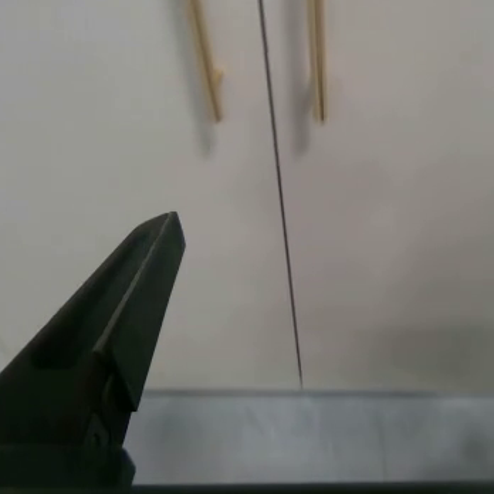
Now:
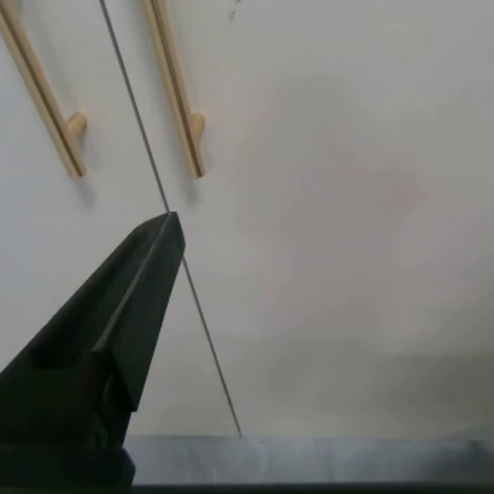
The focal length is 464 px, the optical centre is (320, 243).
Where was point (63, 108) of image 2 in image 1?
[206, 64]
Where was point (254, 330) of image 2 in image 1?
[334, 276]
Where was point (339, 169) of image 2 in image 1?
[434, 116]
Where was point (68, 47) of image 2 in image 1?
[223, 8]
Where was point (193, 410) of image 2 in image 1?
[261, 364]
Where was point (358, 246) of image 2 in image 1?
[439, 189]
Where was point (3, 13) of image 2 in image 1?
out of view
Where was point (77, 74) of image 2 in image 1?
[225, 33]
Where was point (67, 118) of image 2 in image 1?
[208, 73]
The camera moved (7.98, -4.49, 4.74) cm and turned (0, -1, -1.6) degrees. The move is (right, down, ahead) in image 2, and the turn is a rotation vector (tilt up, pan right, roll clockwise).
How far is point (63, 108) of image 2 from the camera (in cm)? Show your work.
In image 1: (206, 64)
Lens distortion: small
Corrected for the turn = (206, 64) rotated by (0, 1, 1.6) degrees = (220, 62)
Shift in x = 220 - 63 = 157 px
Pixels from centre = 220 - 320 = -100 px
Depth = (focal length * move right - pixels from centre * move ahead) / shift = (464 * 7.98 - (-100) * 4.74) / 157 = (3702.72 - (-474)) / 157 = 4176.72 / 157 = 26.6 cm
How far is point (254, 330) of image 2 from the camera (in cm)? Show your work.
In image 1: (334, 276)
Lens distortion: small
Corrected for the turn = (334, 276) rotated by (0, 1, 1.6) degrees = (341, 277)
Shift in x = 341 - 254 = 87 px
Pixels from centre = 341 - 320 = 21 px
Depth = (focal length * move right - pixels from centre * move ahead) / shift = (464 * 7.98 - 21 * 4.74) / 87 = (3702.72 - 99.54) / 87 = 3603.18 / 87 = 41.4 cm
